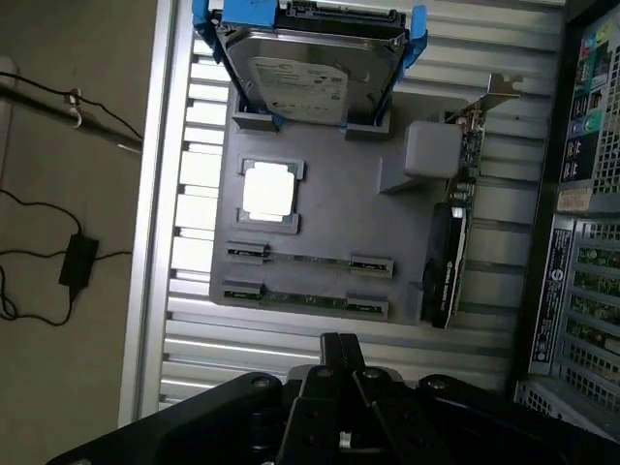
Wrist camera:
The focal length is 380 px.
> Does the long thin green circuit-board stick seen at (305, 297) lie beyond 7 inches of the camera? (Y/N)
Y
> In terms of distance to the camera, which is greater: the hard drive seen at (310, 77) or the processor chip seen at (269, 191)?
Looks like the processor chip.
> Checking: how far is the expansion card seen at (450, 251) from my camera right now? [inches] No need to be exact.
11 inches.
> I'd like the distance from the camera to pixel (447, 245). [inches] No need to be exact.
It's 11 inches away.
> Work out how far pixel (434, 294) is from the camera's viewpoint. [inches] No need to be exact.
About 11 inches from the camera.
